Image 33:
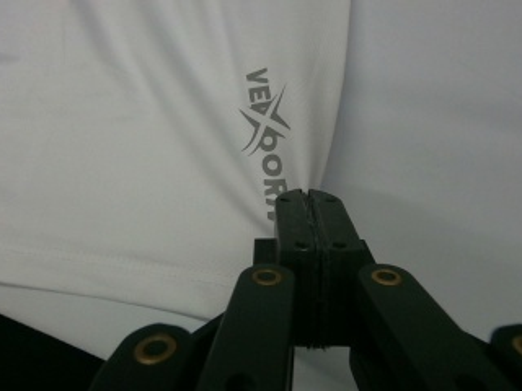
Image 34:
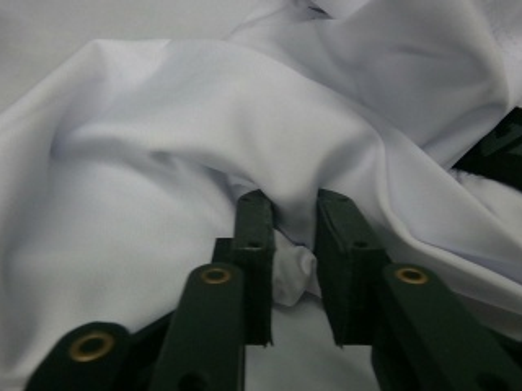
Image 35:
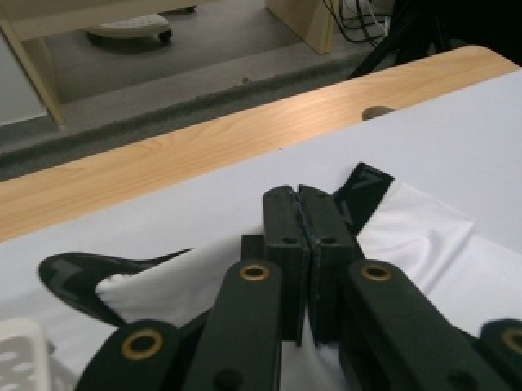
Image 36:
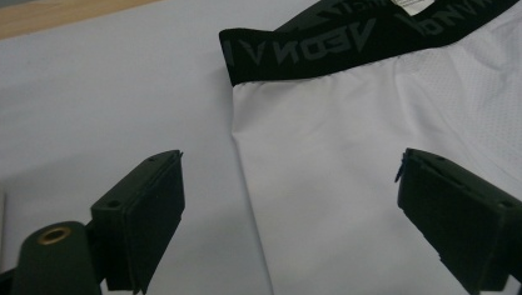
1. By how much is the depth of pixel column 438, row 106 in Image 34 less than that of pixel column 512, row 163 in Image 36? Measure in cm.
5.1cm
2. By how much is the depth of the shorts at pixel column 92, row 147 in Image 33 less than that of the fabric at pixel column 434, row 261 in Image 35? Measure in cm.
11.0cm
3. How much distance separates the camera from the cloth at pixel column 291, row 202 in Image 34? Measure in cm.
9.5cm
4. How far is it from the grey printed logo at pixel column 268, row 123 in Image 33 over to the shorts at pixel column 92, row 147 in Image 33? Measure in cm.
8.7cm
